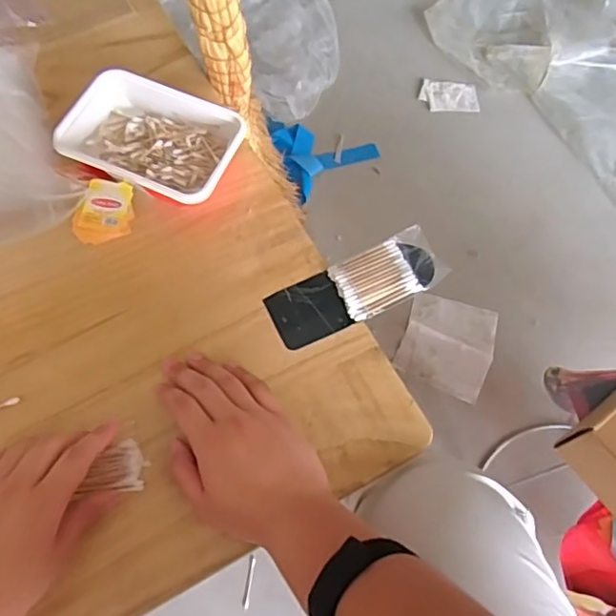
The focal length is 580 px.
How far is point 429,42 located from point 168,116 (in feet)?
2.902

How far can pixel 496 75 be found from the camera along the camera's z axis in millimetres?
1230

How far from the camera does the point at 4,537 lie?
0.380 m

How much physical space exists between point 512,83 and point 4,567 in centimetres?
122.7

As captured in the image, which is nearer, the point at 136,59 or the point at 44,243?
the point at 44,243

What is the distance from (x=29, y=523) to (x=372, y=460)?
26.0 cm

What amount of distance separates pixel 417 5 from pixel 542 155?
475 millimetres

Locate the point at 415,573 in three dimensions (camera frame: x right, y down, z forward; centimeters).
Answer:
(5.8, 14.3, 31.2)

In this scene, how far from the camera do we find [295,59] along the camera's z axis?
123.7 centimetres

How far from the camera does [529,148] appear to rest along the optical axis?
45.67 inches

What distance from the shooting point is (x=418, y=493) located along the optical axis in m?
0.461

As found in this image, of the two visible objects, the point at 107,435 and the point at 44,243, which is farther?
the point at 44,243

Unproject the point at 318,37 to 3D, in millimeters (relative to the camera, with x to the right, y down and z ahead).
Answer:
(24, -598, 1279)

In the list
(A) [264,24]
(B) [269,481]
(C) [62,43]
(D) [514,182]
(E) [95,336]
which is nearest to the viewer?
(B) [269,481]

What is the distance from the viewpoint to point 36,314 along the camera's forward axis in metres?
0.524

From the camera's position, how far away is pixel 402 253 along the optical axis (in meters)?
0.552

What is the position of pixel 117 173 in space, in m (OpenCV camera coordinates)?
(-0.184, -0.130, 0.558)

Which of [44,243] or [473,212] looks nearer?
[44,243]

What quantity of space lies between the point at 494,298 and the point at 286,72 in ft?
2.084

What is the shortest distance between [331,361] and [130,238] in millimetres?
227

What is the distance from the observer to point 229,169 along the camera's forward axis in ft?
1.913

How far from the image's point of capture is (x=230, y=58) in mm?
568

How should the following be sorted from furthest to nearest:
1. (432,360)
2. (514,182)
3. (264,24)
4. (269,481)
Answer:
(264,24) > (514,182) > (432,360) > (269,481)
